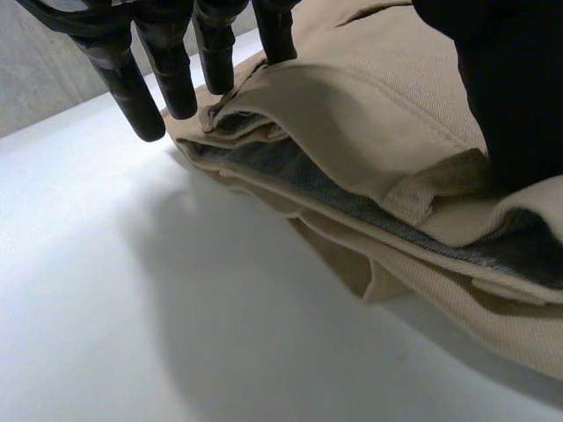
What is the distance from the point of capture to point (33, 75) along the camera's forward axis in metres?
0.499

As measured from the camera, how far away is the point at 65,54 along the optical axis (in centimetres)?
51.4

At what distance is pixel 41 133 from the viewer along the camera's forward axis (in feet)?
1.529

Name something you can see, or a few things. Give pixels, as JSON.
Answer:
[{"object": "shorts", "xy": [369, 176]}]

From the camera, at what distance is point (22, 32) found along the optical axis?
0.478 meters

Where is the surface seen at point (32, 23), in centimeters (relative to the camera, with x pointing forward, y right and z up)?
(48.2, -35.0, 26.8)

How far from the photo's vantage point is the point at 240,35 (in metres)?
0.659

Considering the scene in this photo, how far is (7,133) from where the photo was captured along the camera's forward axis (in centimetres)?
50.0

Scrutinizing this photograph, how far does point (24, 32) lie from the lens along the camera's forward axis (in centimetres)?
47.9

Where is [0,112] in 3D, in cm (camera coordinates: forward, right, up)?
(48.9, -40.3, 14.5)

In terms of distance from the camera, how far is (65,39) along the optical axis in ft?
1.667
